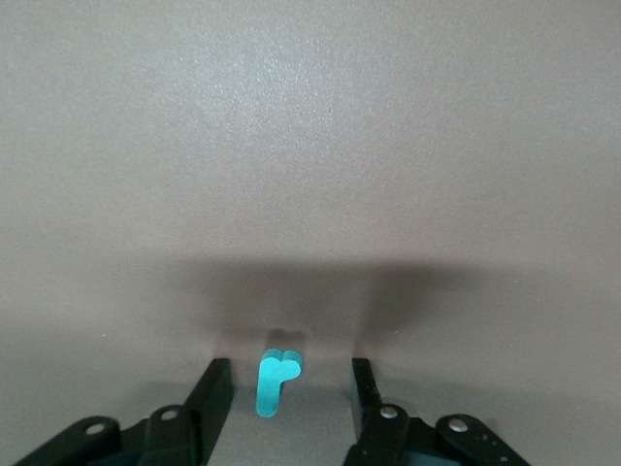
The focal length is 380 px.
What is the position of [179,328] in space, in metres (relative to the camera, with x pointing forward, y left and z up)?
(0.149, 0.053, -0.036)

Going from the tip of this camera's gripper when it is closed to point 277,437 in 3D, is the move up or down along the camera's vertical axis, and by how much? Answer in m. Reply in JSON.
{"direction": "down", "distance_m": 0.020}

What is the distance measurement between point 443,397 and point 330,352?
5.0 centimetres

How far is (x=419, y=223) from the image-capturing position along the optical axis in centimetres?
14.4

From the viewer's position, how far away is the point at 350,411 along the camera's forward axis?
153 millimetres

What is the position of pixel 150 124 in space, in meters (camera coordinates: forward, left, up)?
(0.139, 0.060, 0.042)

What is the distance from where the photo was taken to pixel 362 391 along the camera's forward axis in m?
0.13

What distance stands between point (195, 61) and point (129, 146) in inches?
1.56

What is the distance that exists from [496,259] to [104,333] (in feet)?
0.52

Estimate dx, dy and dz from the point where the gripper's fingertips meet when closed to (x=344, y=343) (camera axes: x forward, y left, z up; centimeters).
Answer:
(-1.5, -2.3, 2.0)

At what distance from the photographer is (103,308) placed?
14.7 cm

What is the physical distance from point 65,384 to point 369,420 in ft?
0.41

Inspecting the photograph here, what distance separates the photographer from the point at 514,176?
0.464ft

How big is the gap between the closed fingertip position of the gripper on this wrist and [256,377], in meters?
0.02

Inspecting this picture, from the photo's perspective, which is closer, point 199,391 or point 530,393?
point 199,391

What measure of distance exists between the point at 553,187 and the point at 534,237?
2.0 centimetres

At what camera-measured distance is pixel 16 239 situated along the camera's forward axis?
0.472ft

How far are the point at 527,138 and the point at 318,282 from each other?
0.313ft

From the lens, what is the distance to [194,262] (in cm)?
14.5

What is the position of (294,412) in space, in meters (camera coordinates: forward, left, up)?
(0.153, 0.008, -0.071)

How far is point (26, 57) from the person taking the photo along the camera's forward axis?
0.14m

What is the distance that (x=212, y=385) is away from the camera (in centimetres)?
13.7

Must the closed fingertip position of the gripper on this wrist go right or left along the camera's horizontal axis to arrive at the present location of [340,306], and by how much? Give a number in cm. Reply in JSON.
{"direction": "right", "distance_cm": 2.1}
